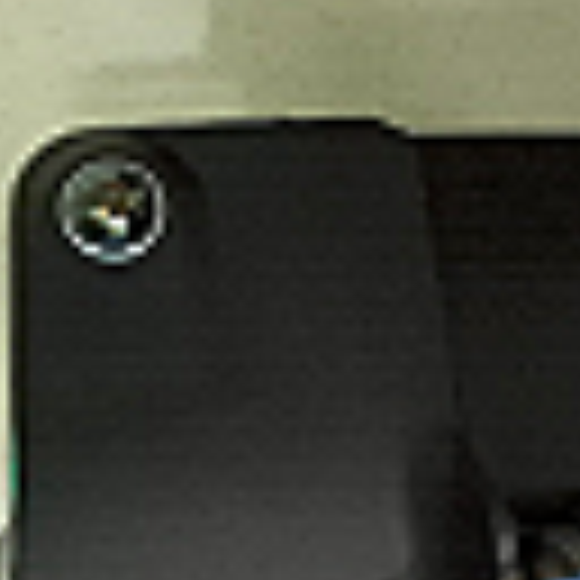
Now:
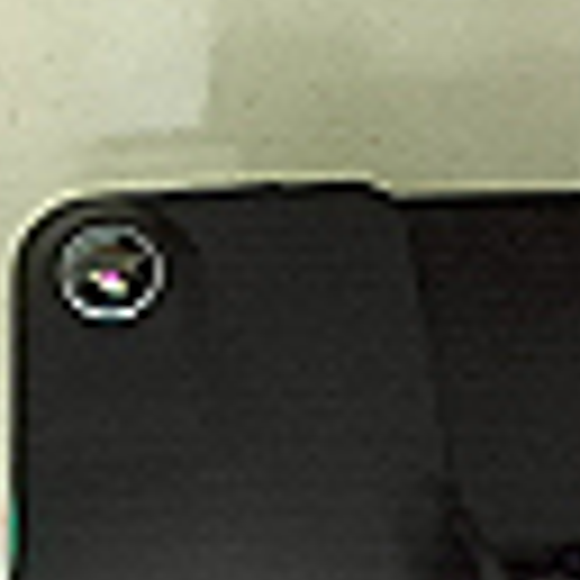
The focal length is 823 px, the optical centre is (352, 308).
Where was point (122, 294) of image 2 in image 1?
[123, 232]
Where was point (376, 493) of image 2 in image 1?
[385, 441]
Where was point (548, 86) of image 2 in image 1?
[565, 20]
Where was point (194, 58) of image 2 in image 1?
out of view
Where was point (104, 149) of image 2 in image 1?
[103, 78]
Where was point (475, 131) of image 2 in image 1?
[488, 66]
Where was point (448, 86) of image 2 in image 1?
[461, 18]
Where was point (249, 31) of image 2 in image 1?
out of view
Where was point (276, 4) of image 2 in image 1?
out of view
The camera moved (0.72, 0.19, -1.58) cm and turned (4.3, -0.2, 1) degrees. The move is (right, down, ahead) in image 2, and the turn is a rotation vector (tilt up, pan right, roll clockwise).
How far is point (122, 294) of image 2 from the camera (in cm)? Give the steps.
Same point in image 1: (123, 232)
Lens distortion: small
Corrected for the turn = (123, 232) rotated by (-4.3, 0.2, -1) degrees = (126, 298)
Parallax in x = 126 − 122 = 4 px, too small to triangulate
Depth ≈ 44.2 cm
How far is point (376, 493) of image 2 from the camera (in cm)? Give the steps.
Same point in image 1: (385, 441)
Lens distortion: small
Corrected for the turn = (385, 441) rotated by (-4.3, 0.2, -1) degrees = (391, 505)
Parallax in x = 391 − 376 = 15 px
Pixels from centre = 391 − 352 = 39 px
Depth = (focal length × move right − pixels from centre × move ahead) ÷ parallax = (823 × 0.72 − 39 × (-1.58)) ÷ 15 = (592.56 − (-61.62)) ÷ 15 = 654.18 ÷ 15 = 43.6 cm
